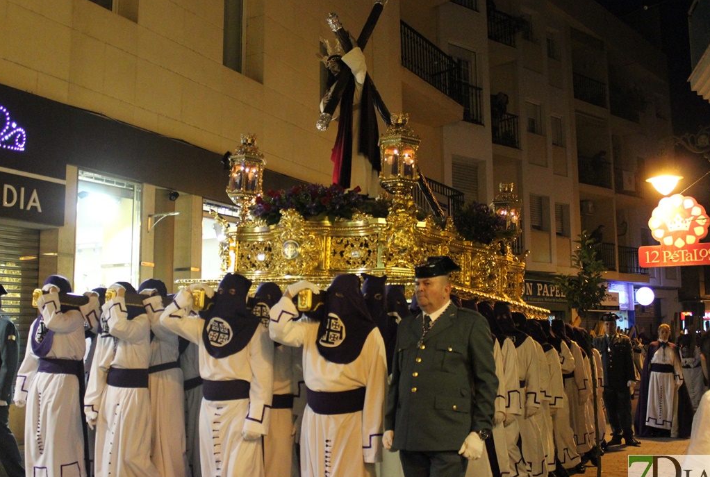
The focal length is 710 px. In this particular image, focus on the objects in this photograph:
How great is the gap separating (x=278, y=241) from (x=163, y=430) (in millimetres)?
2549

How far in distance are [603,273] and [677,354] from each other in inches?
568

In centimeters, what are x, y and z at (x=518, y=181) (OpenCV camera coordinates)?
(569, -198, 2464)

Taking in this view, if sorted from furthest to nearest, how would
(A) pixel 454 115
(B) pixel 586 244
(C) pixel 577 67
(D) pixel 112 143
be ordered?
(C) pixel 577 67, (A) pixel 454 115, (B) pixel 586 244, (D) pixel 112 143

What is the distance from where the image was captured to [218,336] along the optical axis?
20.5 ft

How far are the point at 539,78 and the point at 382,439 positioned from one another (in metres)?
22.6

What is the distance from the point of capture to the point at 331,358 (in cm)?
572

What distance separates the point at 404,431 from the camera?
4974 mm

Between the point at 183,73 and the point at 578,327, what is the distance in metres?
7.85

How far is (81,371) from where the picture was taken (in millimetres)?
7524

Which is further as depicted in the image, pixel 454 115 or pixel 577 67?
pixel 577 67

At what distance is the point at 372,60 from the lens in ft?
57.3

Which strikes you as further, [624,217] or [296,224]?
[624,217]

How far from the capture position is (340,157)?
31.1 ft

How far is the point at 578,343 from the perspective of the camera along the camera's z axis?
10.8m

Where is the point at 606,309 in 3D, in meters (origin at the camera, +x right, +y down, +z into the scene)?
(9.59, 2.70, 26.97)

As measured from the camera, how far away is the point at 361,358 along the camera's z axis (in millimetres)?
5762

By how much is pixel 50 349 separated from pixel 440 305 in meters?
4.34

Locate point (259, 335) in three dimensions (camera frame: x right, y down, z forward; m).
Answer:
(-0.86, 0.87, 6.37)

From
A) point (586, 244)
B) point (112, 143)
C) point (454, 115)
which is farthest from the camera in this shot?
point (454, 115)

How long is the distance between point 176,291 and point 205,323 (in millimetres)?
5955

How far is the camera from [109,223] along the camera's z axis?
11.3 metres

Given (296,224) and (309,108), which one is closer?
(296,224)
